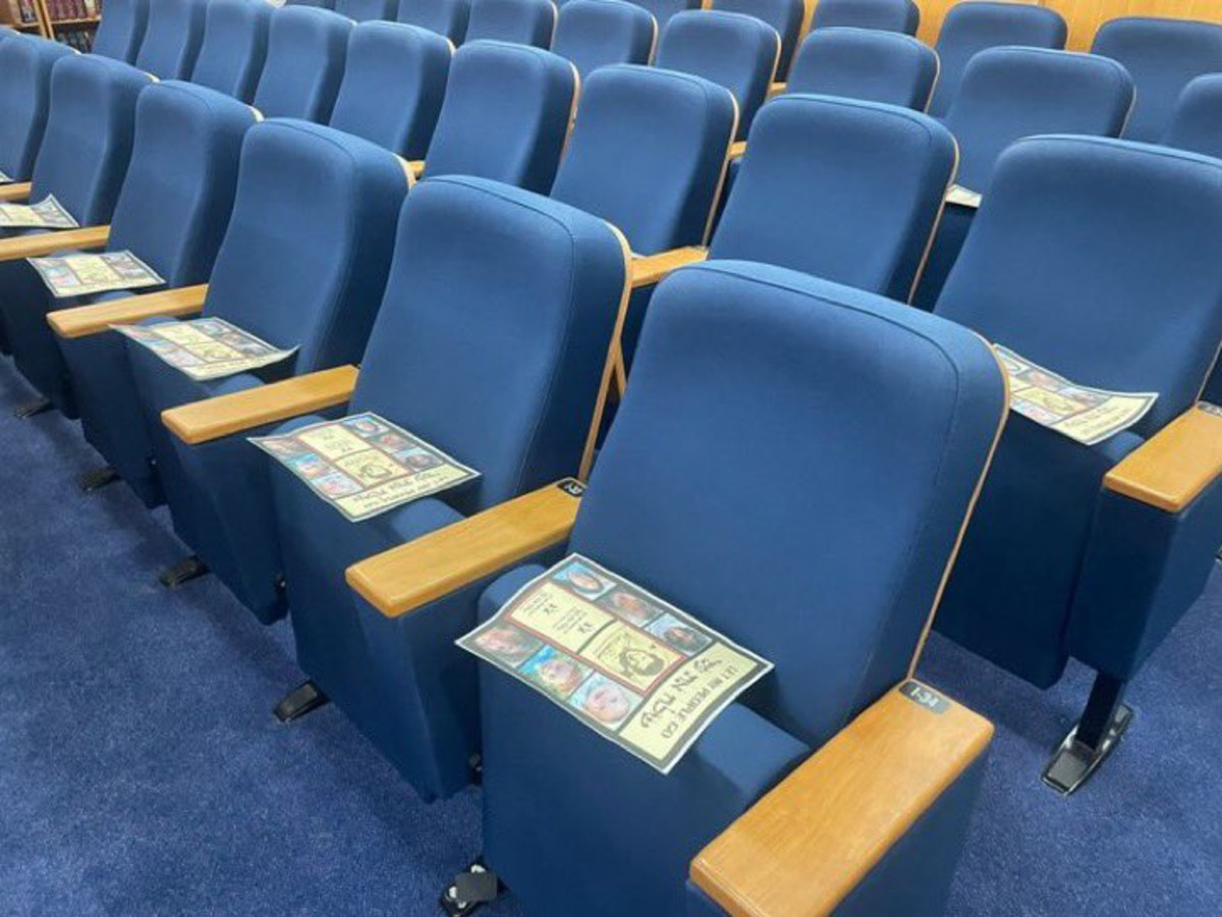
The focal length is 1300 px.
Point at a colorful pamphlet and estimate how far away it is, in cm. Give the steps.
Pixel: (616, 659)
Edges: (496, 612), (728, 703)
Size in pixels = √((728 - 496)² + (703 - 612)²) = 249 px
Actual size ≈ 31.2 cm
Depth = focal length · actual size / size in pixels = 1300 · 31.2 / 249 = 162.9 cm
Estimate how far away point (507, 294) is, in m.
2.025
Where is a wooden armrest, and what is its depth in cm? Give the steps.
Pixel: (465, 549)
Edges: (363, 595), (580, 500)
Size in pixels = √((580 - 363)² + (595 - 500)²) = 237 px
Actual size ≈ 33.8 cm
Depth = focal length · actual size / size in pixels = 1300 · 33.8 / 237 = 185.4 cm
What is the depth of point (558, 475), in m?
2.082
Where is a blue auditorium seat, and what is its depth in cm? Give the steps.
Pixel: (281, 307)
Edges: (204, 560), (336, 130)
Size in pixels = √((336 - 204)² + (560 - 130)²) = 450 px
Actual size ≈ 86.1 cm
Depth = focal length · actual size / size in pixels = 1300 · 86.1 / 450 = 248.7 cm
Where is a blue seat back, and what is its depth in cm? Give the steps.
Pixel: (820, 485)
Edges: (765, 265), (824, 739)
Size in pixels = √((824 - 765)² + (739 - 265)²) = 478 px
Actual size ≈ 59.7 cm
Depth = focal length · actual size / size in pixels = 1300 · 59.7 / 478 = 162.4 cm
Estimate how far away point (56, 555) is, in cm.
293.2
